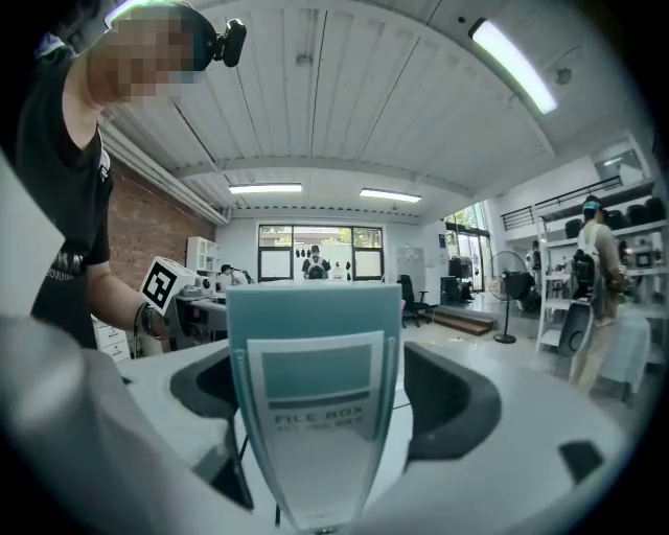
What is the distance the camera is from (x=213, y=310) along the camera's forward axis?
0.598 ft

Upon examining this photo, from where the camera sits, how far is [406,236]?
4342 mm

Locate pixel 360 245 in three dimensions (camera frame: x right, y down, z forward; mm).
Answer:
(991, -638, 4452)

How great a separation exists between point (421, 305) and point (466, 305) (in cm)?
140.1

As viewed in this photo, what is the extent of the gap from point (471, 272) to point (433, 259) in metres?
1.596

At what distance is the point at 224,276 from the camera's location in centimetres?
323.4

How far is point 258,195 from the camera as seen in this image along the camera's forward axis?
3.184m

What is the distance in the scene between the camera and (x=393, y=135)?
159.3 cm

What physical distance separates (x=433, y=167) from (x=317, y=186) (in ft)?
7.063

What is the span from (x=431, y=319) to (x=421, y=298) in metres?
0.567

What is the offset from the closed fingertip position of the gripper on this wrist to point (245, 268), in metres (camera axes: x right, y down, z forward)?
(-2.058, -0.032, 3.708)

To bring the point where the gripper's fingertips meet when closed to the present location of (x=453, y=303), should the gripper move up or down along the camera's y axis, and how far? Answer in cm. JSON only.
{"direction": "down", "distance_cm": 96.7}

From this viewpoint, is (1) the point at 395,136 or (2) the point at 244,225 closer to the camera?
(1) the point at 395,136

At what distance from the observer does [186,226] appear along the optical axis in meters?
2.499

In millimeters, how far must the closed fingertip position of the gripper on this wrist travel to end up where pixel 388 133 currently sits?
2418

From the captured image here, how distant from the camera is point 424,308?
330.3cm

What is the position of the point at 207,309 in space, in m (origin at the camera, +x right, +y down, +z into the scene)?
(-0.160, 0.058, 0.182)

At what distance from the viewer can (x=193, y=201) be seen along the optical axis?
2.313 metres

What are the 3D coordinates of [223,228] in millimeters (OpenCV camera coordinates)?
(-2716, -1036, 3718)

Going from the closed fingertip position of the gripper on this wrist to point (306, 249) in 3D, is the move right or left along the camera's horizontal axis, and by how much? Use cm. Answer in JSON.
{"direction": "left", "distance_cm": 51.0}

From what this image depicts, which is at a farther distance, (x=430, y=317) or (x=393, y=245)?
(x=393, y=245)

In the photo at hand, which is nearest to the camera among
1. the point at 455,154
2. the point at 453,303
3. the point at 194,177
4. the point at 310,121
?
the point at 310,121

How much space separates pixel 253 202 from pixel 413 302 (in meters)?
4.496

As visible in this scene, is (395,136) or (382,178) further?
(382,178)

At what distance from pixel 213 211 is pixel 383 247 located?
4.403m

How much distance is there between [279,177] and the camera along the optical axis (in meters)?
2.575

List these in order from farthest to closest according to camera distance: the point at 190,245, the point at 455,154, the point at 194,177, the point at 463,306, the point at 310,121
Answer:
the point at 463,306, the point at 190,245, the point at 194,177, the point at 455,154, the point at 310,121
